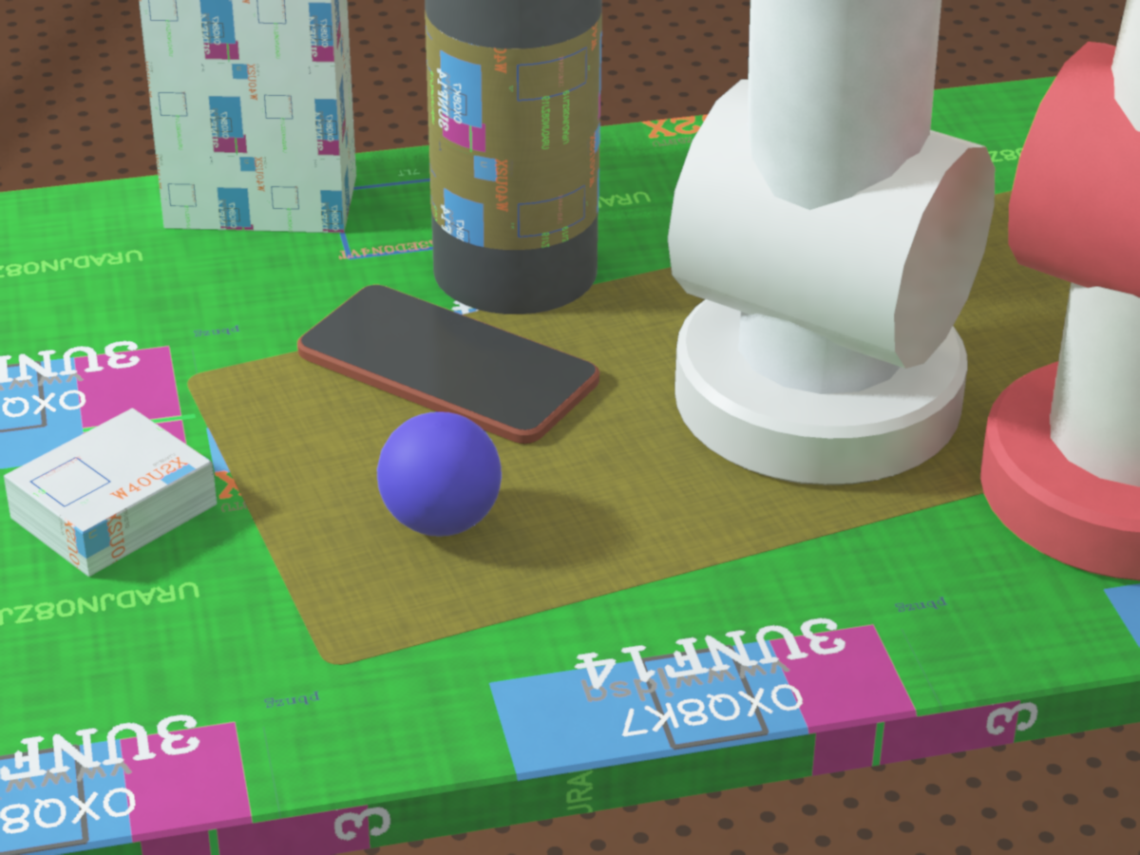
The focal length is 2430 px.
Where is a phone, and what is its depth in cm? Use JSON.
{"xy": [449, 363], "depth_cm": 121.7}
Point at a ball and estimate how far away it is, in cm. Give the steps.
Position in the image: (439, 474)
Edge pixels: (377, 474), (501, 474)
Size in pixels = 501 - 377 = 124 px
Physical size ≈ 5.6 cm
Distance = focal length × physical size / size in pixels = 2430 × 5.6 / 124 = 109.7 cm
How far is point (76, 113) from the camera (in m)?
3.322
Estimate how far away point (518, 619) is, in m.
1.075
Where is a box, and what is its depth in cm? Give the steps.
Position in the image: (110, 491)
Edge pixels: (33, 533), (187, 446)
Size in pixels = √((187 - 33)² + (533 - 446)²) = 177 px
Physical size ≈ 8.1 cm
Distance = focal length × physical size / size in pixels = 2430 × 8.1 / 177 = 111.2 cm
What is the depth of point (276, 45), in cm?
126.0
